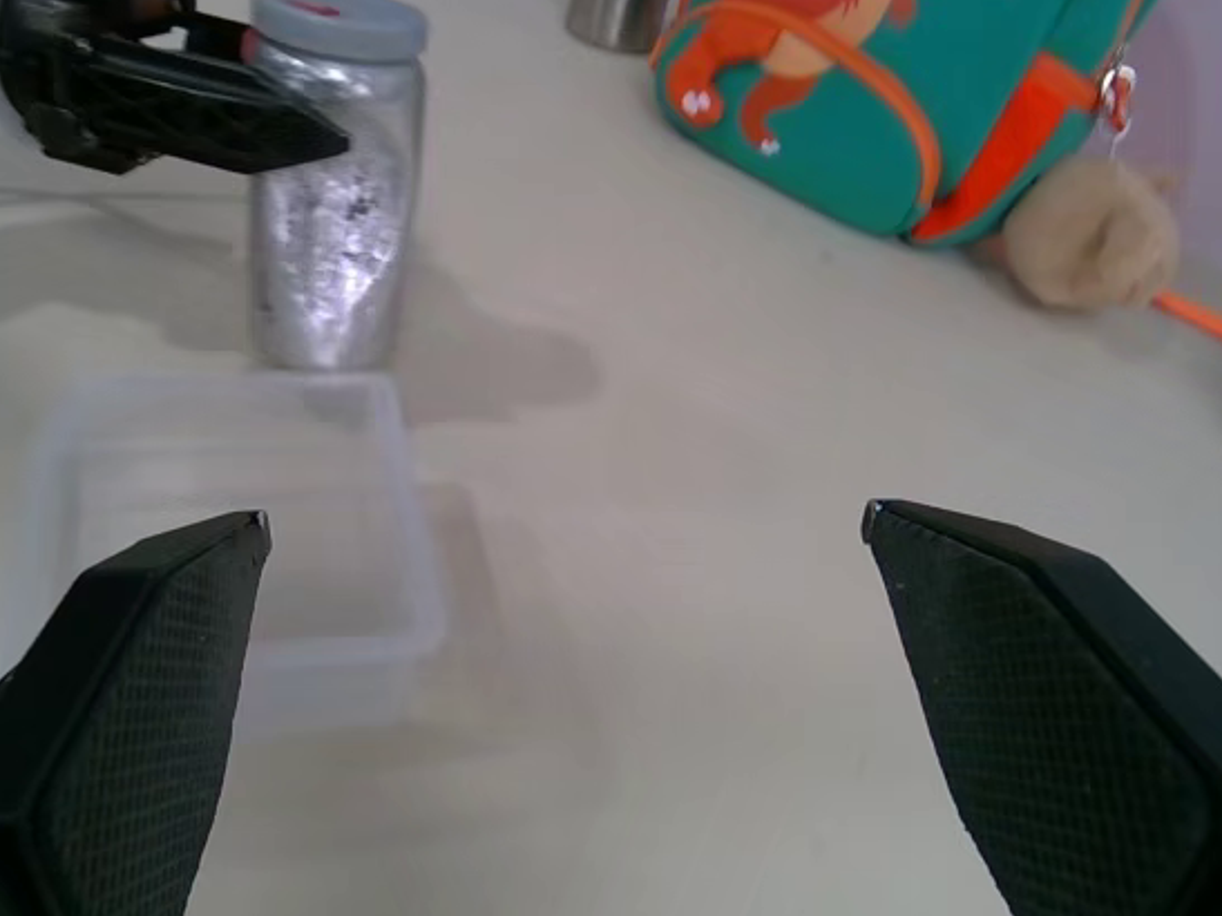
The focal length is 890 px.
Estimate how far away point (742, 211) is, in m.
0.51
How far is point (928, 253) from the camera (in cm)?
51.5
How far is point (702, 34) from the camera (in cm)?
53.0
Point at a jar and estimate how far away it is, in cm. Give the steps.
Location: (336, 211)
Opposite edges: (255, 176), (418, 181)
Size in the image = √((418 − 255)² + (181 − 176)²) = 163 px
Physical size ≈ 5.4 cm
Distance from the camera = focal length × physical size ÷ size in the image = 890 × 5.4 ÷ 163 = 29.5 cm
